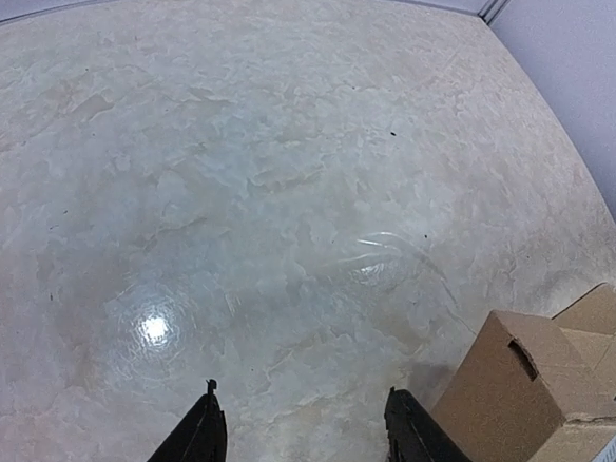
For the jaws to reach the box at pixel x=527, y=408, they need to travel 11.1cm to the right, 5.8cm down and 2.7cm forward.
